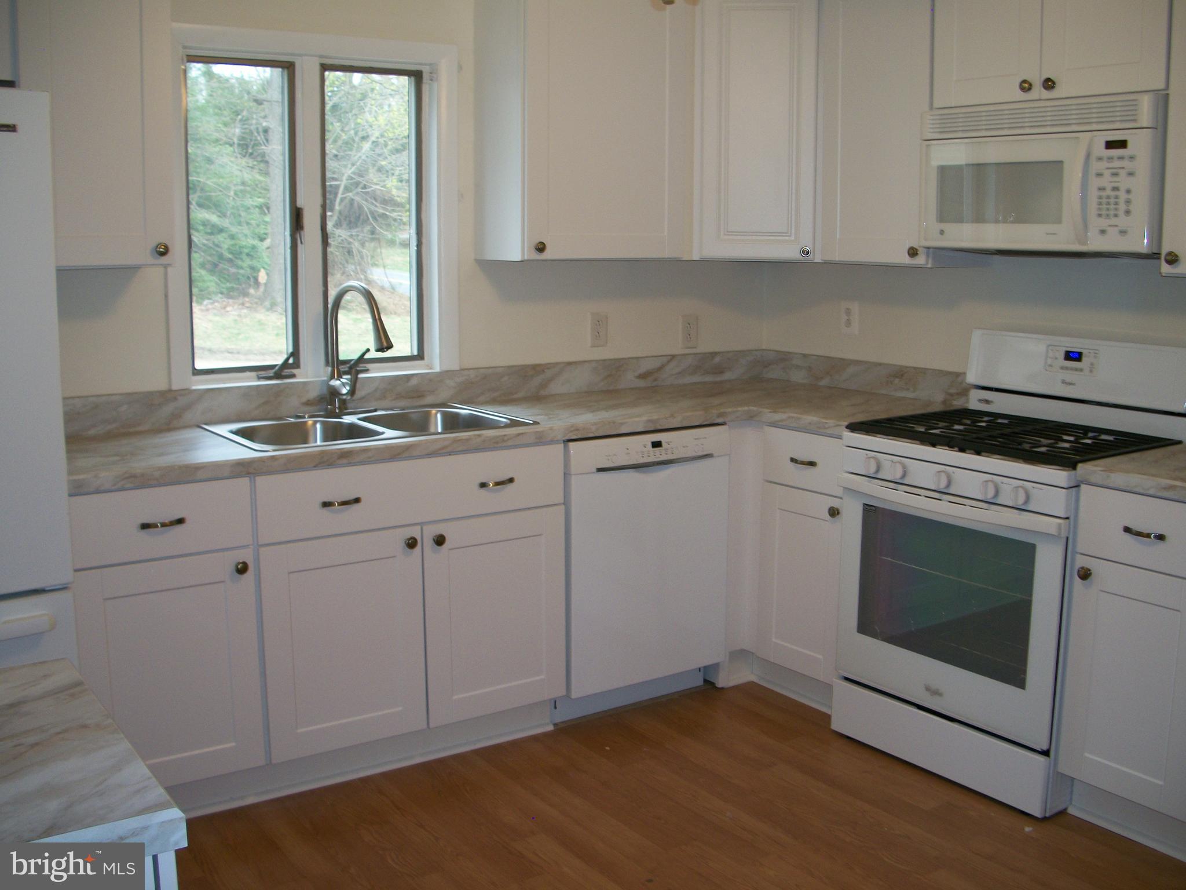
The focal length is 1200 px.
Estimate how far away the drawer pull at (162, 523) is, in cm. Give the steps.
Edge pixels: (138, 527), (186, 520)
Actual size ≈ 11.0 cm
Size in pixels = √((186 − 138)² + (527 − 520)²) = 49 px
Distance = focal length × actual size ÷ size in pixels = 1200 × 11.0 ÷ 49 = 269.4 cm
